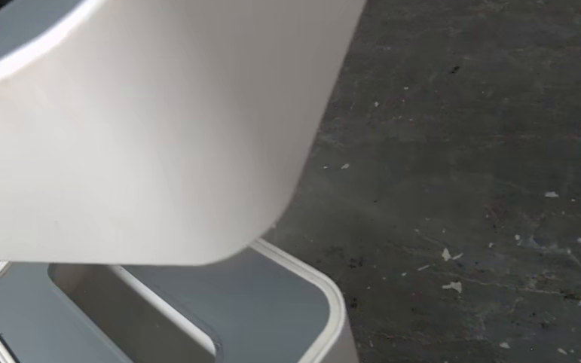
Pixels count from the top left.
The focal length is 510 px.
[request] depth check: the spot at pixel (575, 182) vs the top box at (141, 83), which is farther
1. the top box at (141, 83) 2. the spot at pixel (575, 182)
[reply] 2. the spot at pixel (575, 182)
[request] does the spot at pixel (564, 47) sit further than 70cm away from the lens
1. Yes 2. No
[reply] 2. No
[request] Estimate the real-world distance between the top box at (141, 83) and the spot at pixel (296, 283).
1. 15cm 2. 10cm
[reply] 1. 15cm
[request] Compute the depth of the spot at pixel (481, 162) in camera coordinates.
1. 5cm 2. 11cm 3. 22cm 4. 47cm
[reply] 4. 47cm
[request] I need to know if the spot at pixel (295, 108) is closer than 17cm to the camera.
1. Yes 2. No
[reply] 1. Yes
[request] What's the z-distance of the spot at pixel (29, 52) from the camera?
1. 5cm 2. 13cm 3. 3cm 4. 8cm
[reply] 4. 8cm
